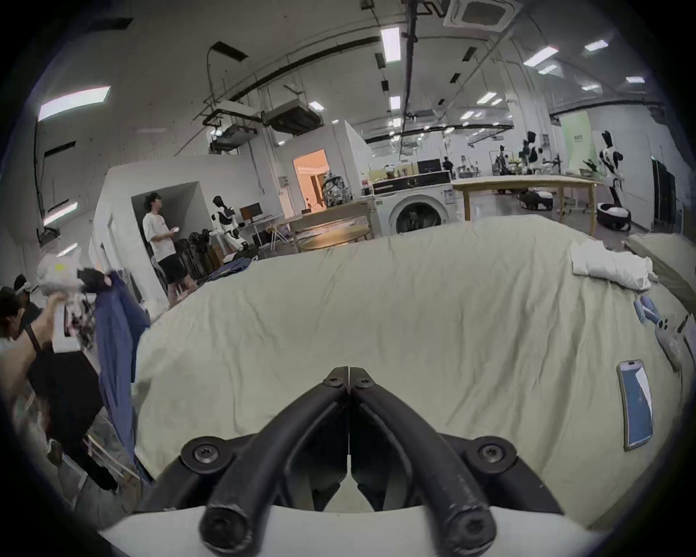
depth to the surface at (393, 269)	0.6 m
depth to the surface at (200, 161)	3.9 m
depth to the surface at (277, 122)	4.3 m
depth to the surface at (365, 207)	1.6 m
